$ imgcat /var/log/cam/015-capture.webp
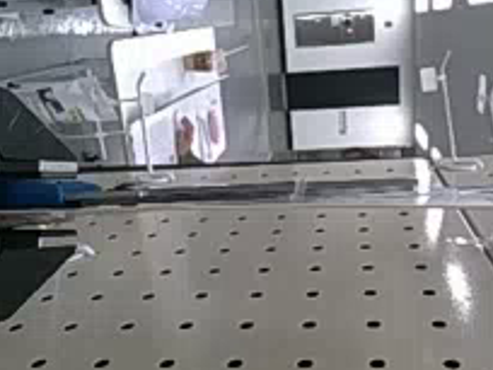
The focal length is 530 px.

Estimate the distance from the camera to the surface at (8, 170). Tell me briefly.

Roughly 5.3 inches from the viewpoint.

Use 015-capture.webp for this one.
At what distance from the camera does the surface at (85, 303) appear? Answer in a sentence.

It's about 11.0 inches away.

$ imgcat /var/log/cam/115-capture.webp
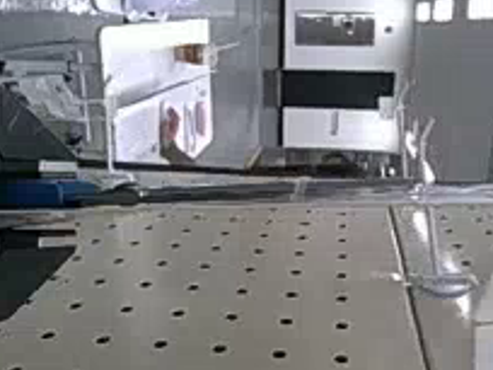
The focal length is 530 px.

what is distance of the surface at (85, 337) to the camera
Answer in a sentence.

I'd say 10.4 inches.

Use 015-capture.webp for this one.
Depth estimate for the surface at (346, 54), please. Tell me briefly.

183.6 inches.

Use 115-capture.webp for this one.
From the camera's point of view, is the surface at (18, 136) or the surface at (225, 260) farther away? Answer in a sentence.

The surface at (225, 260) is the more distant one.

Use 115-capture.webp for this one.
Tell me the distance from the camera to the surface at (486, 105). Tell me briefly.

Somewhere near 130.9 inches.

